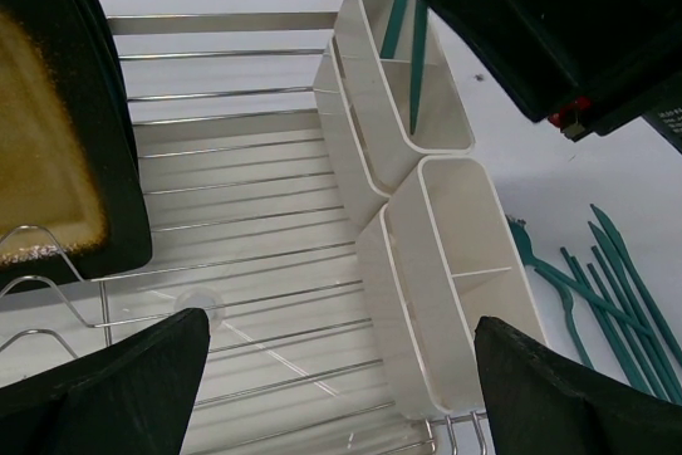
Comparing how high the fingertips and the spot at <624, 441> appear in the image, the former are higher.
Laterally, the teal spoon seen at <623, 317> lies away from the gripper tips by 25 centimetres to the right.
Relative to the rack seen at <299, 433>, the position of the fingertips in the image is higher.
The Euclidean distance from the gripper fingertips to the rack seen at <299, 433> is 23 centimetres.
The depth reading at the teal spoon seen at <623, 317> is 46 centimetres.
